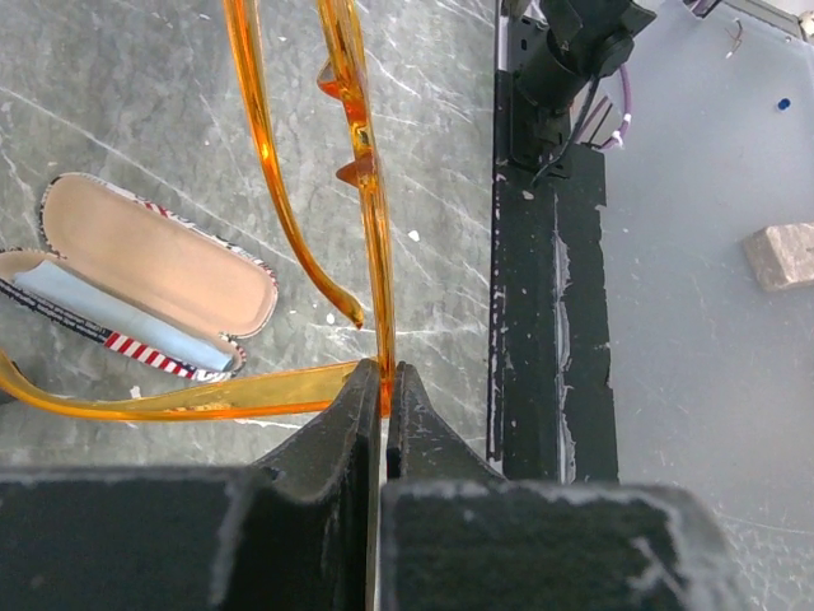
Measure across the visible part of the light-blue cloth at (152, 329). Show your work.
Physical size ≈ 13.6 cm
Edge pixels: (28, 271), (231, 366)
Apparent size = √((231 - 28)² + (366 - 271)²) = 224 px
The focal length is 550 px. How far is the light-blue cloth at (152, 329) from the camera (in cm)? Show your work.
Distance = focal length · physical size / apparent size = 550 · 13.6 / 224 = 33.4 cm
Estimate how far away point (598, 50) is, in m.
0.460
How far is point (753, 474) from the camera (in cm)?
50.6
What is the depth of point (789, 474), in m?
0.520
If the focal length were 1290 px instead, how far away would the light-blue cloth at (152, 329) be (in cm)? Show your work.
Distance = focal length · physical size / apparent size = 1290 · 13.6 / 224 = 78.3 cm
